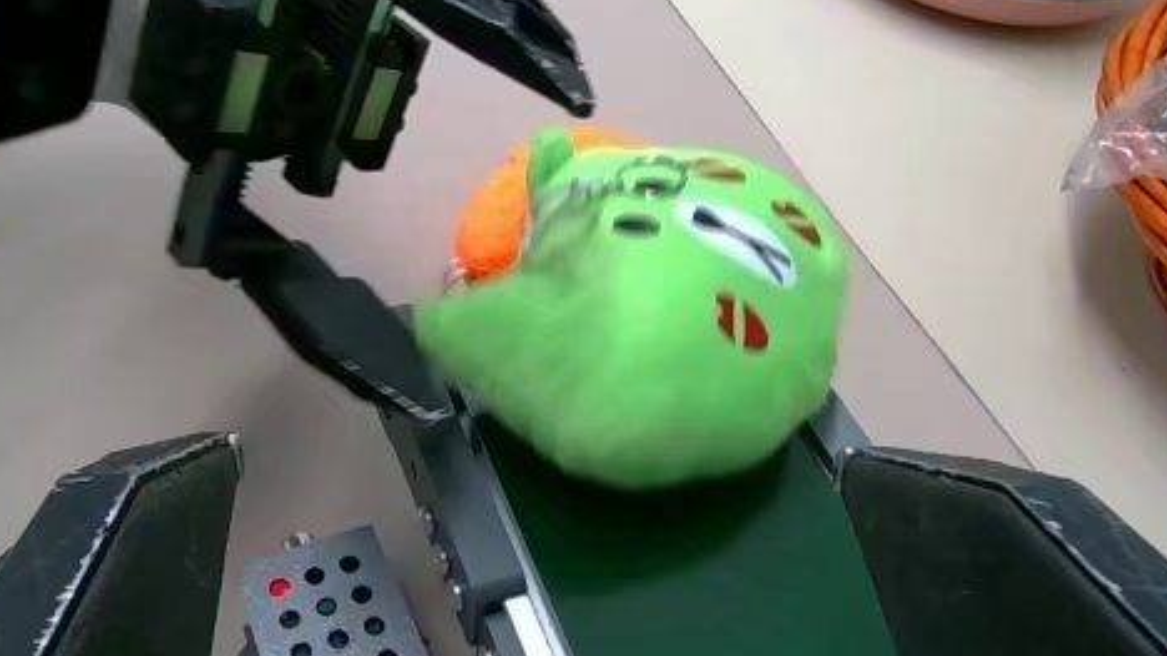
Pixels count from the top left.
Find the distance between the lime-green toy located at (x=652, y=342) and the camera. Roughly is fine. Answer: 0.22 m
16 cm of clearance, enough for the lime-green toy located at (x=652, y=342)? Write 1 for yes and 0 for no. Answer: 1
